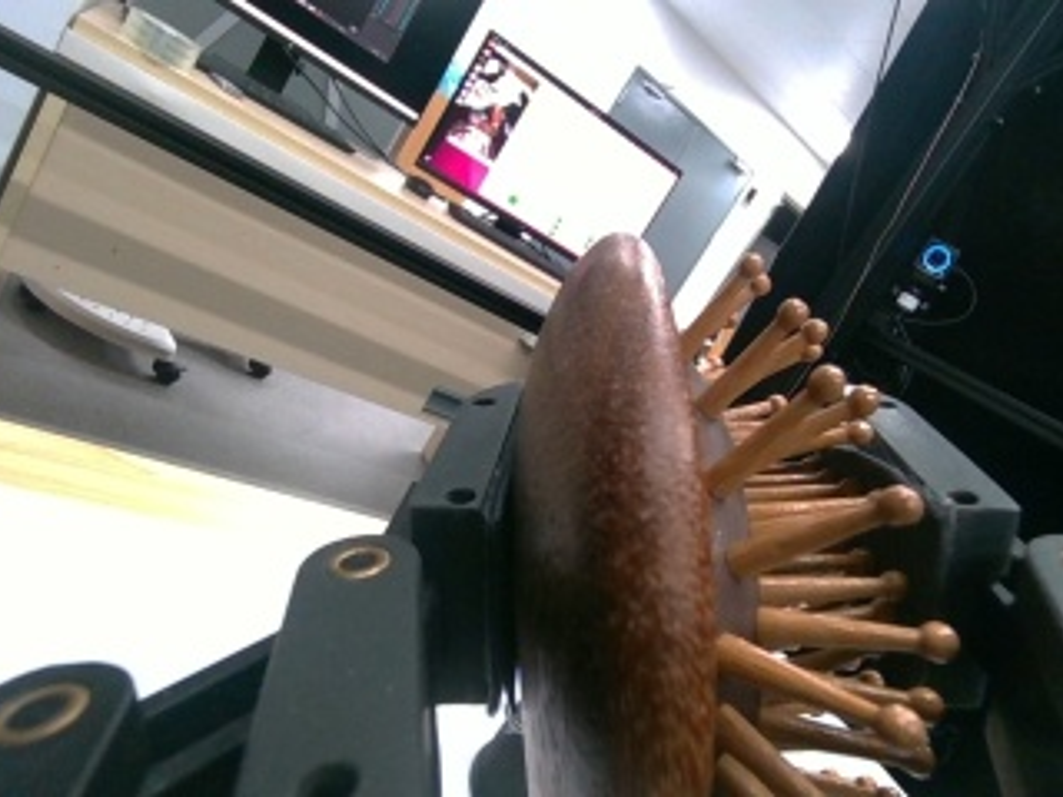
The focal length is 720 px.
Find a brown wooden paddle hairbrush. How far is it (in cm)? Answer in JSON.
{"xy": [666, 702], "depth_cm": 6.3}
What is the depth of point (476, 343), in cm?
158.8
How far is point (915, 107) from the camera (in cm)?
142.3
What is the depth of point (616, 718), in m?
0.063
